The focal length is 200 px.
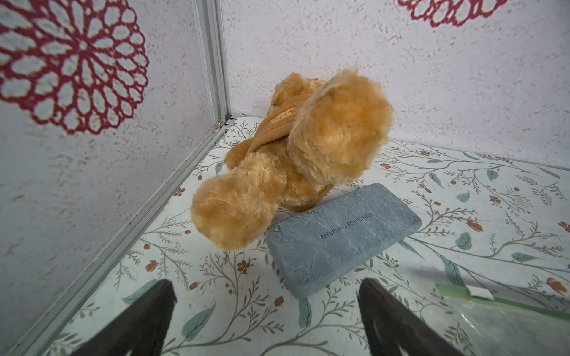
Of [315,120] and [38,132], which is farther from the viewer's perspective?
[38,132]

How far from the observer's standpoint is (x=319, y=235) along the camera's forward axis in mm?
199

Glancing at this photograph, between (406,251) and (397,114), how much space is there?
0.282 m

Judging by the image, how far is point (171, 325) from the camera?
175 mm

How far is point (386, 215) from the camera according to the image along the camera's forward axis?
0.219m

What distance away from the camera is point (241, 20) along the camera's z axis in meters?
0.386

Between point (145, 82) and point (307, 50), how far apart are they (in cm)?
28.5

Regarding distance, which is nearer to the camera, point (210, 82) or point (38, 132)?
point (38, 132)

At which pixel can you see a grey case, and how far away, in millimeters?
(339, 234), 200 millimeters

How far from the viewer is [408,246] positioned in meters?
0.228

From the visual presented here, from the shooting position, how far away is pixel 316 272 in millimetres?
175

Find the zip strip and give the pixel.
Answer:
(524, 307)

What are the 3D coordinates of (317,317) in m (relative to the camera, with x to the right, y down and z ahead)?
(0.042, 0.119, 0.179)

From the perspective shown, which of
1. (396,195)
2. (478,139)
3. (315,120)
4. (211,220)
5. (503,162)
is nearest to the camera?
(315,120)

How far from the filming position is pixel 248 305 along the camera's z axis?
186 millimetres

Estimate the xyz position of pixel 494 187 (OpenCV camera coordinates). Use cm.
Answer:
(32.8, 1.5, 29.2)

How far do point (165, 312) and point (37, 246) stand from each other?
0.765 ft

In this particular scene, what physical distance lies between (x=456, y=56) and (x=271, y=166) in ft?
1.199

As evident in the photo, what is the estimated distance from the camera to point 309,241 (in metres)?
0.195

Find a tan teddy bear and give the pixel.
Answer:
[324,138]
